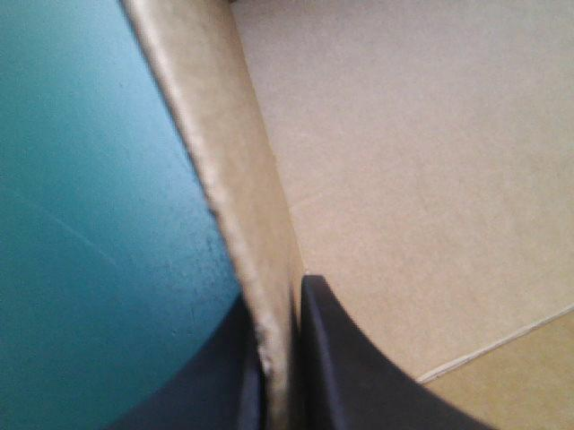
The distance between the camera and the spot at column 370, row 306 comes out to 207 millimeters.
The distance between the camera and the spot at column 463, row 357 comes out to 215 millimeters.
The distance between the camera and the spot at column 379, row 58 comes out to 193 millimeters.
